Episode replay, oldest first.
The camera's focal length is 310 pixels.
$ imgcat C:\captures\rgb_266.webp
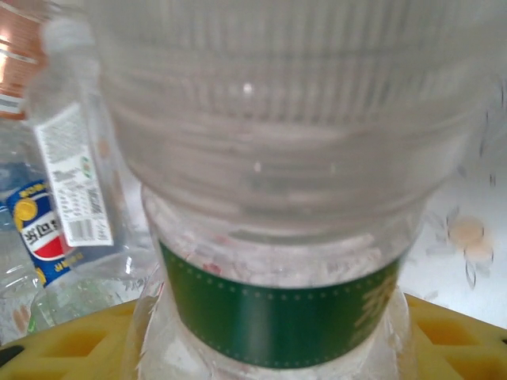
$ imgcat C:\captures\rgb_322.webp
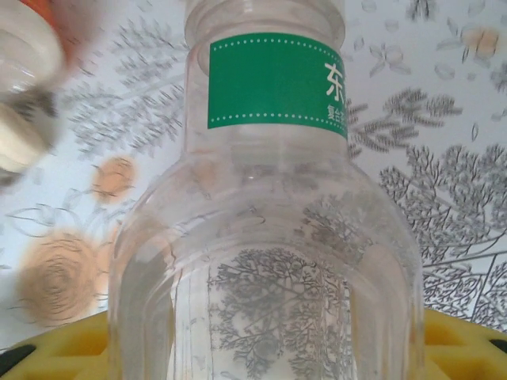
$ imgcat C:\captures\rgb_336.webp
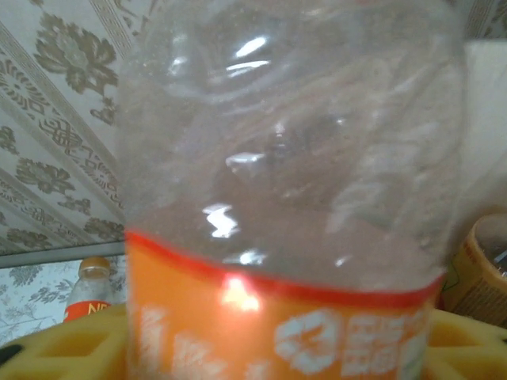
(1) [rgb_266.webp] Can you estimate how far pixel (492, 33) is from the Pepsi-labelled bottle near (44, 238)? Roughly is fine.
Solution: 0.29 m
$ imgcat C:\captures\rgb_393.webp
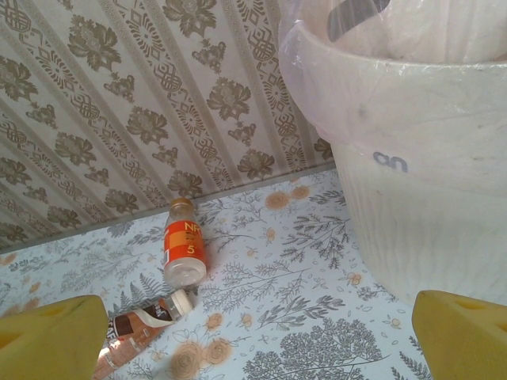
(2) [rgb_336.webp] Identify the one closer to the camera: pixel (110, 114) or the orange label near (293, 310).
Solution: the orange label near (293, 310)
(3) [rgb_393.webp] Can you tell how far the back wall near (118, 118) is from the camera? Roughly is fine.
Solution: 0.49 m
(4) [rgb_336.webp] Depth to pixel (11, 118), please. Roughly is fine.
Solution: 0.31 m
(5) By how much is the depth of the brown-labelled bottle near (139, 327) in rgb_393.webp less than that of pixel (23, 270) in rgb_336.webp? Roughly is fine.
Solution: 0.12 m
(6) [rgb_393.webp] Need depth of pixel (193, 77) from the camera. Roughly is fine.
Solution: 0.44 m
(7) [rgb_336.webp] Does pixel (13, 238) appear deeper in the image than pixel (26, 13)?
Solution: yes
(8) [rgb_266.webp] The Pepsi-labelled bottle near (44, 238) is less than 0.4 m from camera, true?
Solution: yes
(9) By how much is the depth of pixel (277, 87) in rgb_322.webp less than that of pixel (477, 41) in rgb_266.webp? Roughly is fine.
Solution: 0.03 m
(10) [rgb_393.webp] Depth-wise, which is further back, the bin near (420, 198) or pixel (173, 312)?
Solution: pixel (173, 312)
